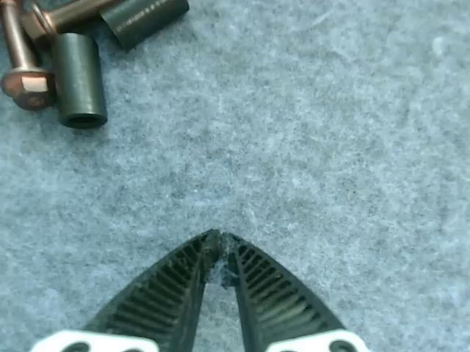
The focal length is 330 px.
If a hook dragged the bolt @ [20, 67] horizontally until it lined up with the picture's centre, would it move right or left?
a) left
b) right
b) right
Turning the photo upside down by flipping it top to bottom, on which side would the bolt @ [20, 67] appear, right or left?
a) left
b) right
a) left
